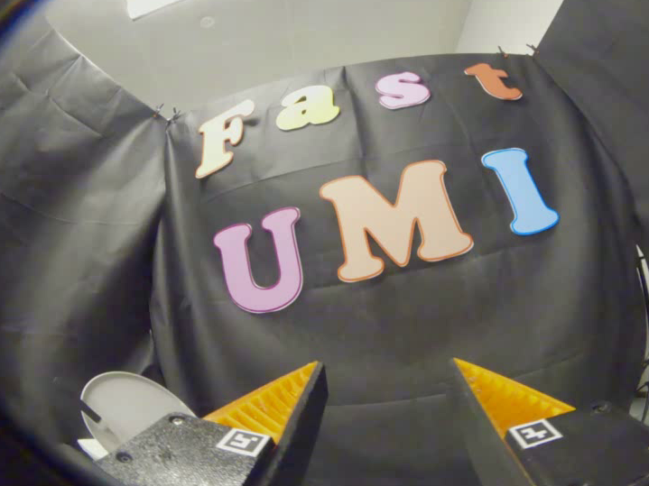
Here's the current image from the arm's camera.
Between the spot at pixel [555, 170] and the spot at pixel [571, 371], the more distant from the lens is the spot at pixel [555, 170].
The depth of the spot at pixel [264, 53] exceeds that of the black cloth wall near [399, 325] by 100.5 centimeters.
The real-world distance between the spot at pixel [347, 282] and the black cloth wall near [399, 325] is approximately 17.0 centimeters.
The z-distance from the camera to the spot at pixel [402, 444] is 51.1 centimeters.
